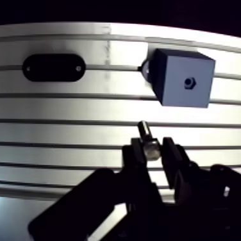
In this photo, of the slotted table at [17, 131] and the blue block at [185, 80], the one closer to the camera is the blue block.
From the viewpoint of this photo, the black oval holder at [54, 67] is 37.3 centimetres away.
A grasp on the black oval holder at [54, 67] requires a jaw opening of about 4.5 centimetres.
